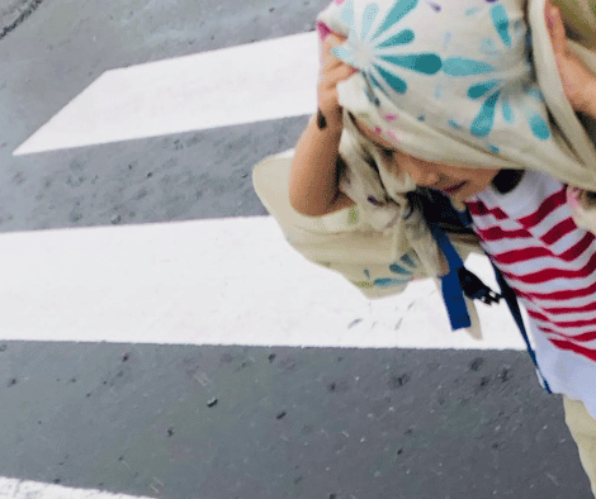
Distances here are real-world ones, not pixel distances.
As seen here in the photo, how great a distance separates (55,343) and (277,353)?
1.01 m

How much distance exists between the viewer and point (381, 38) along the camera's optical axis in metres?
1.45

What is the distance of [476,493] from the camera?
2770 millimetres

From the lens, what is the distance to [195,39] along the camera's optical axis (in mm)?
5707

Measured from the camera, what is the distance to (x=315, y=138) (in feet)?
5.46

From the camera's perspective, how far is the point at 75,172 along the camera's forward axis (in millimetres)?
5151

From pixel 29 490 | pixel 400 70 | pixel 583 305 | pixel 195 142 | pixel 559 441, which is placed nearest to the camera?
pixel 400 70

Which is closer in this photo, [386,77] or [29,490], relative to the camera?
[386,77]

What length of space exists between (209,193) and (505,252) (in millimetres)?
2839

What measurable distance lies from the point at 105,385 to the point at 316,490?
1050 millimetres

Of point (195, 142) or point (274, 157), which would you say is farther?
point (195, 142)

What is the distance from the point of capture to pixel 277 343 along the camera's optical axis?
3546 millimetres

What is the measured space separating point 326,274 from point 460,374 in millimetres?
795

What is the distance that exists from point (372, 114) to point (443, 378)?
1746 mm

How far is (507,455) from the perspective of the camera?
2.82 meters

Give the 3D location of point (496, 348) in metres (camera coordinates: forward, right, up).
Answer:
(3.15, 0.54, -0.27)

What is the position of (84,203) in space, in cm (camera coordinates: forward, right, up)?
(489, -89, 19)

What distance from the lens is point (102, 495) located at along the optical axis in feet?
11.0

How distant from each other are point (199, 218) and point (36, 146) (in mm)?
1565

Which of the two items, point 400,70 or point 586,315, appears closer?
point 400,70

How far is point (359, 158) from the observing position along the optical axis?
1654 mm

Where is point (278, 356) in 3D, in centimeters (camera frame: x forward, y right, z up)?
(350, -6, -32)

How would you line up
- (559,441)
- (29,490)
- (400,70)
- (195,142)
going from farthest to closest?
(195,142) → (29,490) → (559,441) → (400,70)
